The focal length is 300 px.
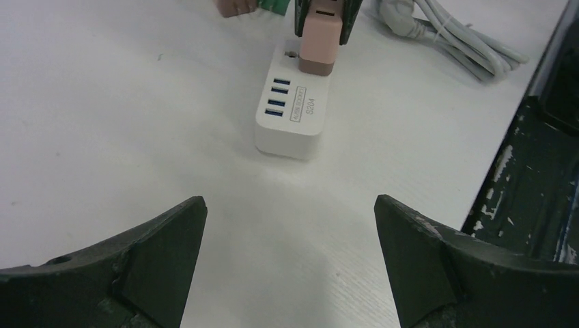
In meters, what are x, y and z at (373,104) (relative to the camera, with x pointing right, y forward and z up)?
(0.076, 0.280, 0.057)

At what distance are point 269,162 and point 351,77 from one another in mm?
127

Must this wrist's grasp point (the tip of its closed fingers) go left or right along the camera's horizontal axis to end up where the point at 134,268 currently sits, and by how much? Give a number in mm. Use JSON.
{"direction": "left", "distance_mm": 43}

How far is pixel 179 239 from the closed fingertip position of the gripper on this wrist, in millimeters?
56

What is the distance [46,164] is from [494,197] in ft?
1.169

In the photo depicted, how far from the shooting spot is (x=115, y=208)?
212mm

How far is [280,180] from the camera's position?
0.767ft

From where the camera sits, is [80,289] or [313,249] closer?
[80,289]

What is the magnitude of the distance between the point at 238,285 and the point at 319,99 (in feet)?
0.466

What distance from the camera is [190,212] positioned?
0.413 ft

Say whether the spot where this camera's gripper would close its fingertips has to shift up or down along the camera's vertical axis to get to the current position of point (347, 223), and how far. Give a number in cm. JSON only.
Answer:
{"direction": "down", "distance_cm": 2.6}

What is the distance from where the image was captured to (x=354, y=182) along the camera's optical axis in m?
0.239

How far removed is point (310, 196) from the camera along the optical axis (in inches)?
9.04

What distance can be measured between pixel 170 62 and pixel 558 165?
0.372 metres

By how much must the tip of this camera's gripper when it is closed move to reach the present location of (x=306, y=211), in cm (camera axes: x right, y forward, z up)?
(1.1, 7.4, -1.7)

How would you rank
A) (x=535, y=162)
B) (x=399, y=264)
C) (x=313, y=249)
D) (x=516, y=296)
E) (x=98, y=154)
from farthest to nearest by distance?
(x=535, y=162), (x=98, y=154), (x=313, y=249), (x=399, y=264), (x=516, y=296)

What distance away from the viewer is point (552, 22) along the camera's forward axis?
1.220ft

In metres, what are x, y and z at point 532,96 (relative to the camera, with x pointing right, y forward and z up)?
(0.247, 0.302, 0.070)

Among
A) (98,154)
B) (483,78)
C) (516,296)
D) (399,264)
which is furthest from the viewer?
(483,78)

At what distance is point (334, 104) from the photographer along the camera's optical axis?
0.276m

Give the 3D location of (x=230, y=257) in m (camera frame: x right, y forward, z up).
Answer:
(-0.044, 0.203, -0.064)

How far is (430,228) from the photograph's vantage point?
3.90 inches

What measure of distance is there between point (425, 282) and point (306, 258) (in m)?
0.121

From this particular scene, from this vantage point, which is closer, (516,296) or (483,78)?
(516,296)

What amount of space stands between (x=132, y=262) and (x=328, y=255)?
0.150 metres

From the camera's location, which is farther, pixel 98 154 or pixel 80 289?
pixel 98 154

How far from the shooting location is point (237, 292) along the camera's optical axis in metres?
0.192
